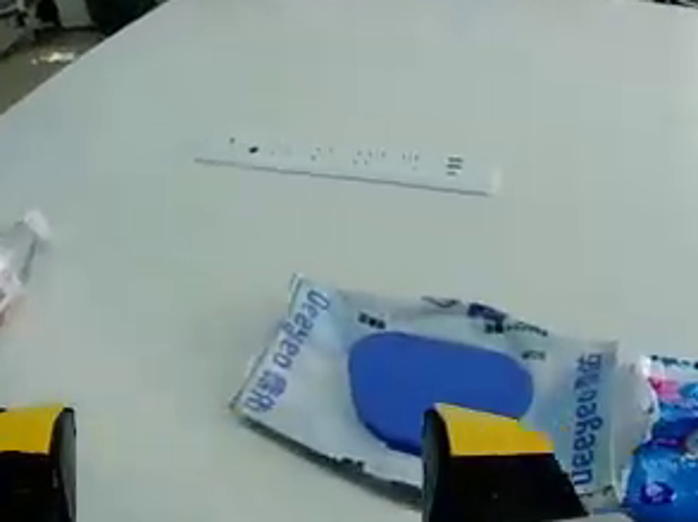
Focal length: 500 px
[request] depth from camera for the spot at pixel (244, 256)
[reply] About 15.1 in
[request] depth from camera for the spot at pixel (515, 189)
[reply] About 16.1 in
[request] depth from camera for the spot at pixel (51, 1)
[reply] About 134.3 in
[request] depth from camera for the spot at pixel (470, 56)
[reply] About 23.6 in
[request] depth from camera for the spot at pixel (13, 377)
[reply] About 12.0 in
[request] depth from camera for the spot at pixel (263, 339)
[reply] About 12.9 in
